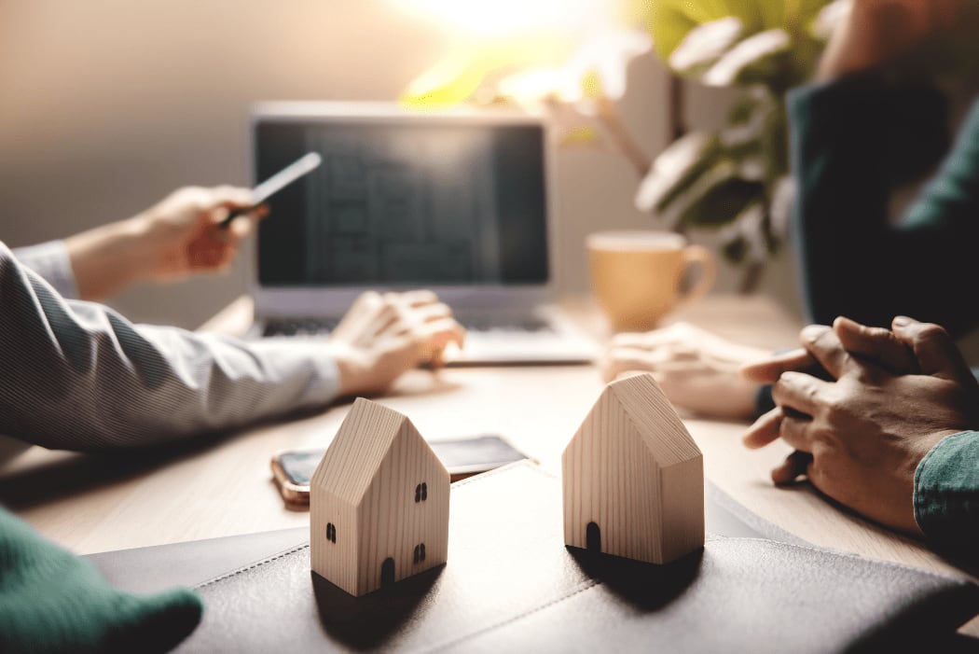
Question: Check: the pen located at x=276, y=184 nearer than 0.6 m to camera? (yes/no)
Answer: No

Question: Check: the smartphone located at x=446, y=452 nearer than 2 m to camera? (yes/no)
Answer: Yes

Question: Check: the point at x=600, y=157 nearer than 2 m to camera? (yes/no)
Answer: Yes

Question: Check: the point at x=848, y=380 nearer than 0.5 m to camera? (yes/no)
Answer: No

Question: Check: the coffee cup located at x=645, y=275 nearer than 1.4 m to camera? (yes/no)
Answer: Yes

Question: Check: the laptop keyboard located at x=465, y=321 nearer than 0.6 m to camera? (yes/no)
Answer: No

